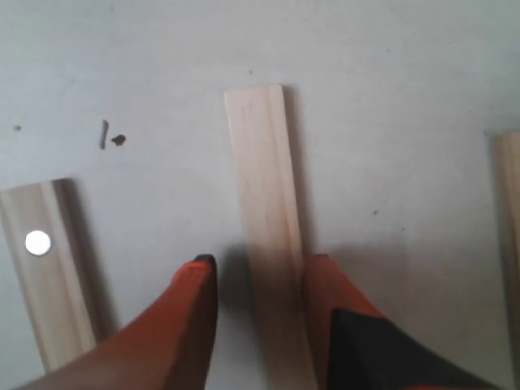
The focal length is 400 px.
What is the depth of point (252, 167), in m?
0.125
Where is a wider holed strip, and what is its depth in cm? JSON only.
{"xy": [45, 268], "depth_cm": 12.3}
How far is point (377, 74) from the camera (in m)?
0.125
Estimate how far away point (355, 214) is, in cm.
13.0
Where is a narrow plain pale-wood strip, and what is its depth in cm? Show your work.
Position in the image: (262, 187)
Edges: (246, 243), (300, 235)
Size in the image = √((300 - 246)² + (243 - 235)²) = 55 px
Real size ≈ 1.7 cm
Depth = focal length · real size / size in the image = 400 · 1.7 / 55 = 12.4 cm
